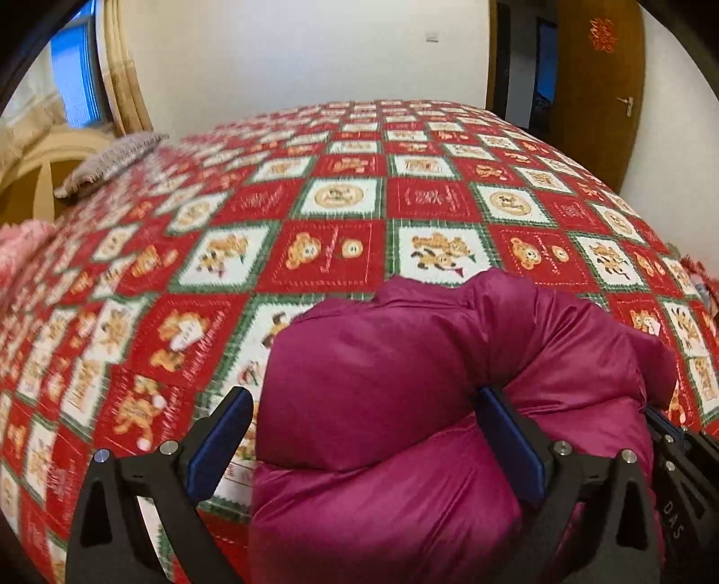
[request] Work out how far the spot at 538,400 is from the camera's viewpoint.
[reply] About 9.7 cm
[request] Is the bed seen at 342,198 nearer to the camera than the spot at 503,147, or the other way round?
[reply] The bed seen at 342,198
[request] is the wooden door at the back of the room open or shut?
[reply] the wooden door is open.
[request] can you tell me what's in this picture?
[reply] a gripper is at a puffy magenta piece of fabric on a bed with a red and white checkered cover with cartoon bears, with a curtained window and a wooden door in the background.
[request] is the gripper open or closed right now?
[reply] it's open
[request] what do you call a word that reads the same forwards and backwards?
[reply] it's called a palindrome, like "level".
